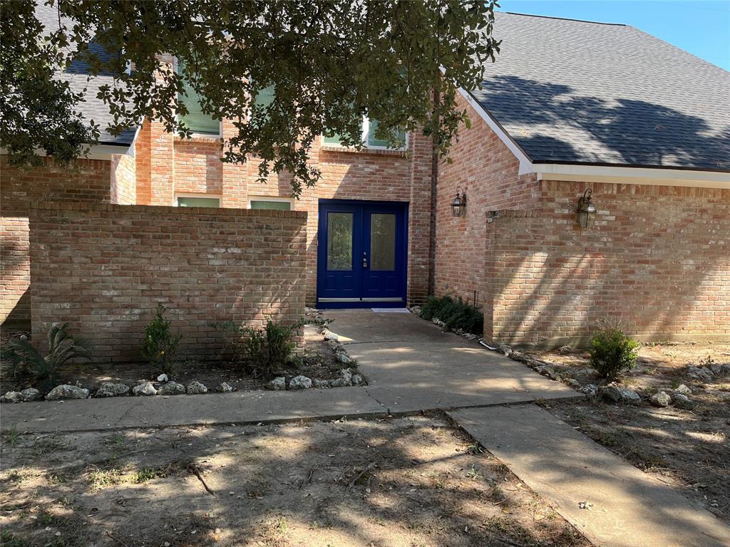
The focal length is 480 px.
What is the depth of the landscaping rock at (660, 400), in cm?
501.2
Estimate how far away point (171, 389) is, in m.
5.02
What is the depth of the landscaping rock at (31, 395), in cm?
472.7
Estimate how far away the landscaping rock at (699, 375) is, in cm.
612.5
